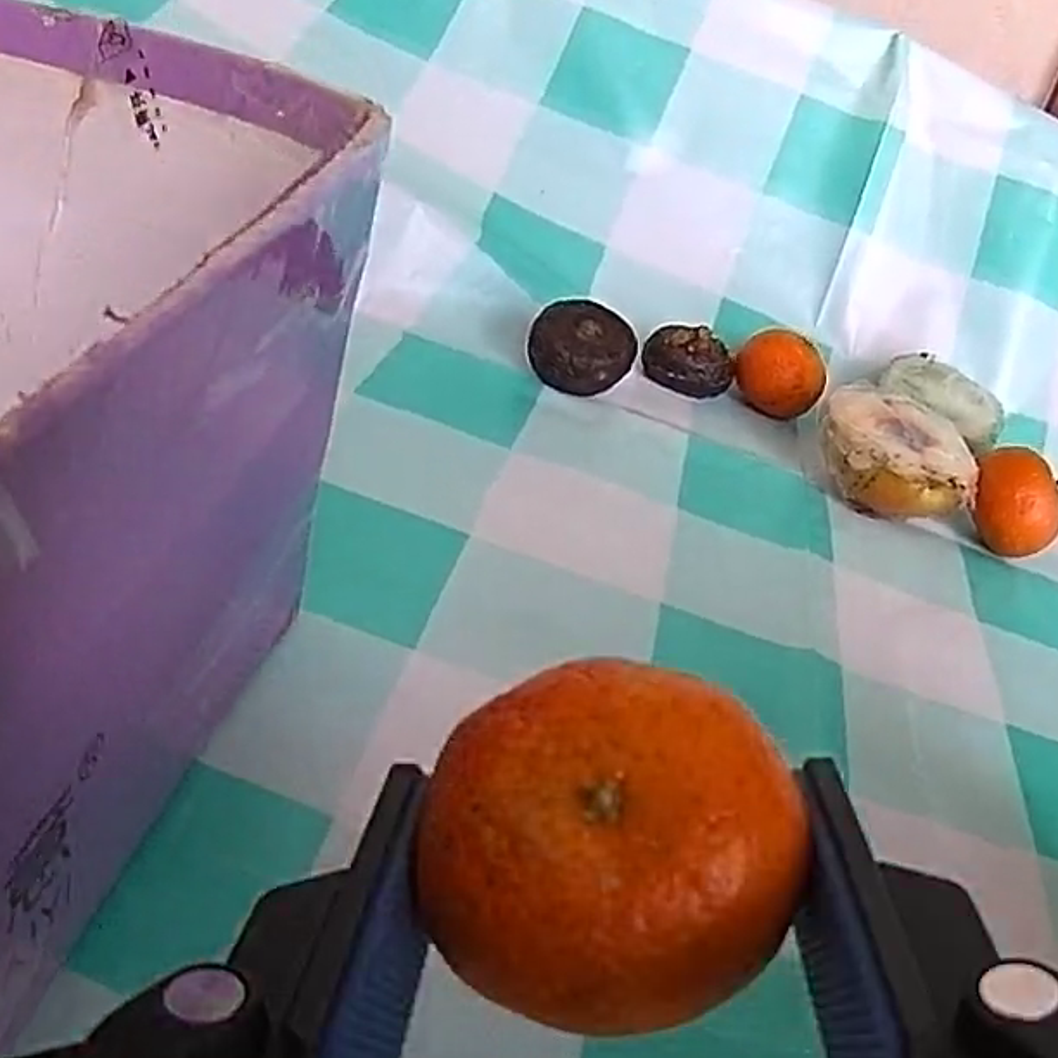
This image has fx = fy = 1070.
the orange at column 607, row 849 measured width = 38 mm.
